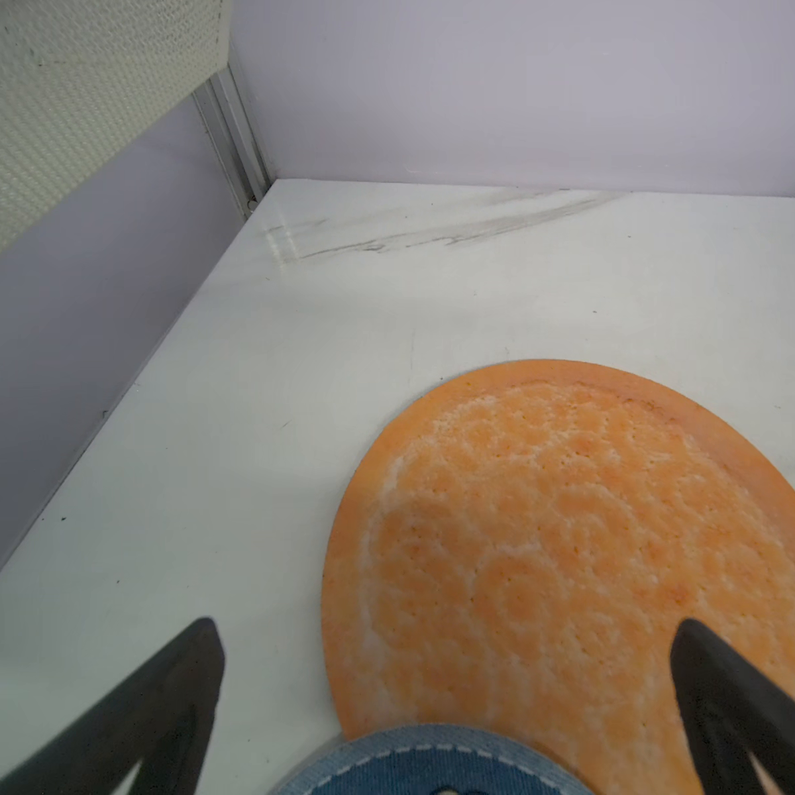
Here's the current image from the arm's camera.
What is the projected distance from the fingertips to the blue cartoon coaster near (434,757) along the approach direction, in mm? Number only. 20
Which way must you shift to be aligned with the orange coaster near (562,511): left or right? right
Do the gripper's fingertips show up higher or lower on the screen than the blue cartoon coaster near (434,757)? higher
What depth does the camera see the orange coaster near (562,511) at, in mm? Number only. 202
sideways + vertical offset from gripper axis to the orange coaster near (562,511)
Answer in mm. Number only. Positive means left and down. (-48, 49)
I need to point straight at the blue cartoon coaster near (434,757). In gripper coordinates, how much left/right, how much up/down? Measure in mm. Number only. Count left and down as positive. (7, 83)
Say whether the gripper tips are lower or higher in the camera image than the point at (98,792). higher
